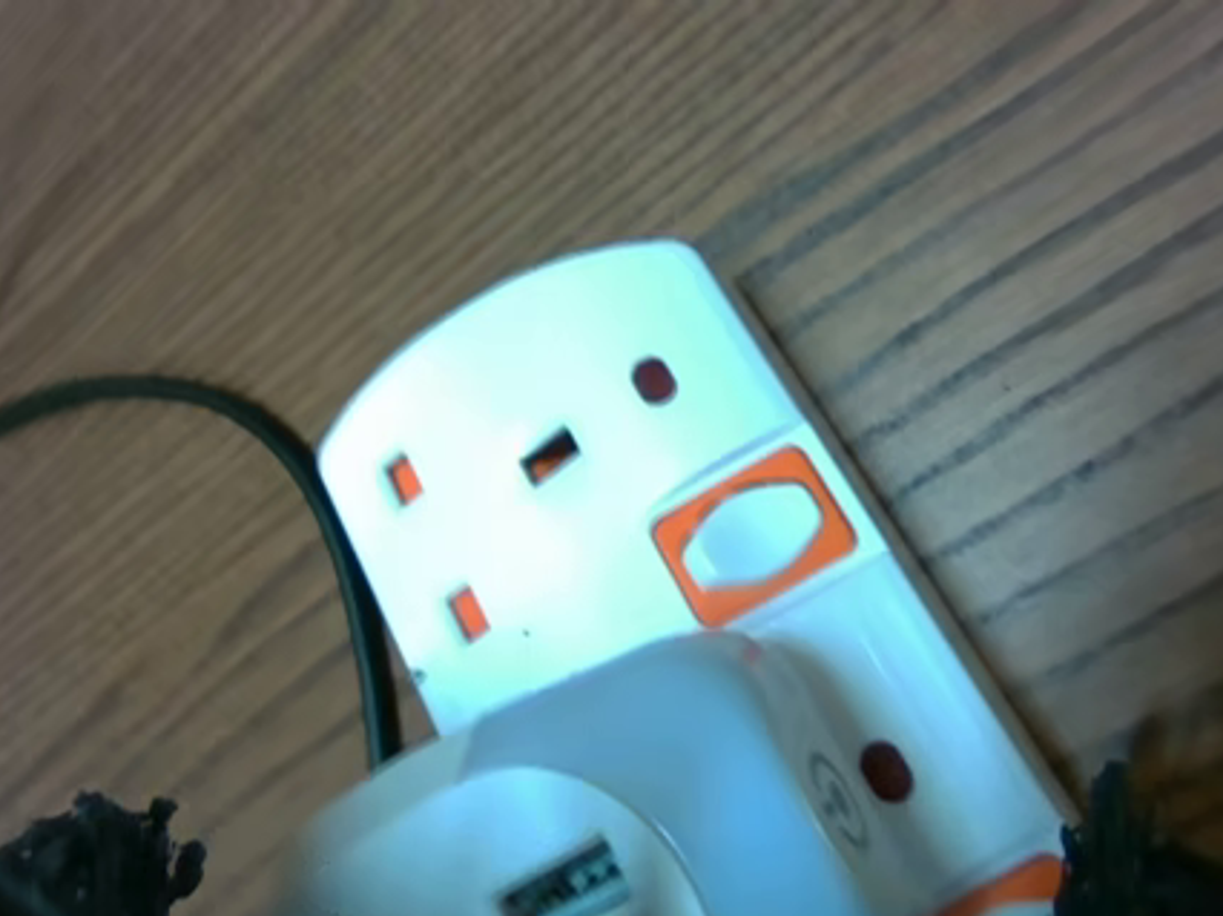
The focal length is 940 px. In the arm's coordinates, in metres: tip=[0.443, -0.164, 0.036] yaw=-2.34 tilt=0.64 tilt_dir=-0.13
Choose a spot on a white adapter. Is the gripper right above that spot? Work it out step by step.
White adapter: at (544, 860)
Spot straight below the gripper: (618, 854)
Offset right in the picture ≈ -0.002 m
Offset up in the picture ≈ 0.002 m
Picture right, in the arm's axes = (cos(yaw), sin(yaw)) = (cos(-2.34), sin(-2.34)) = (-0.696, -0.718)
Picture up, in the arm's axes = (-sin(yaw), cos(yaw)) = (0.718, -0.696)
Move = offset right × picture right + offset up × picture up = -0.002 × (-0.696, -0.718) + 0.002 × (0.718, -0.696) = (0.003, 0.000) m
Target = tip + move = (0.443, -0.164) + (0.003, 0.000) = (0.446, -0.164) m
Length of the move = √(0.003² + 0.000²) = 0.003 m
Lined up (within 0.02 m)? 0.003 < 0.02, so yes
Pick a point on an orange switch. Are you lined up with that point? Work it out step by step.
Orange switch: at (747, 547)
Spot straight below the gripper: (618, 854)
Offset right in the picture ≈ 0.007 m
Offset up in the picture ≈ 0.032 m
Picture right, in the arm's axes = (cos(yaw), sin(yaw)) = (cos(-2.34), sin(-2.34)) = (-0.696, -0.718)
Picture up, in the arm's axes = (-sin(yaw), cos(yaw)) = (0.718, -0.696)
Move = offset right × picture right + offset up × picture up = 0.007 × (-0.696, -0.718) + 0.032 × (0.718, -0.696) = (0.018, -0.027) m
Target = tip + move = (0.443, -0.164) + (0.018, -0.027) = (0.461, -0.191) m
Length of the move = √(0.018² + (-0.027)²) = 0.032 m
Lined up (within 0.02 m)? 0.032 ≥ 0.02, so no
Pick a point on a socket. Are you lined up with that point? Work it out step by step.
Socket: at (569, 343)
Spot straight below the gripper: (618, 854)
Offset right in the picture ≈ -0.017 m
Offset up in the picture ≈ 0.060 m
Picture right, in the arm's axes = (cos(yaw), sin(yaw)) = (cos(-2.34), sin(-2.34)) = (-0.696, -0.718)
Picture up, in the arm's axes = (-sin(yaw), cos(yaw)) = (0.718, -0.696)
Move = offset right × picture right + offset up × picture up = -0.017 × (-0.696, -0.718) + 0.060 × (0.718, -0.696) = (0.055, -0.030) m
Target = tip + move = (0.443, -0.164) + (0.055, -0.030) = (0.498, -0.194) m
Length of the move = √(0.055² + (-0.030)²) = 0.063 m
Lined up (within 0.02 m)? 0.063 ≥ 0.02, so no
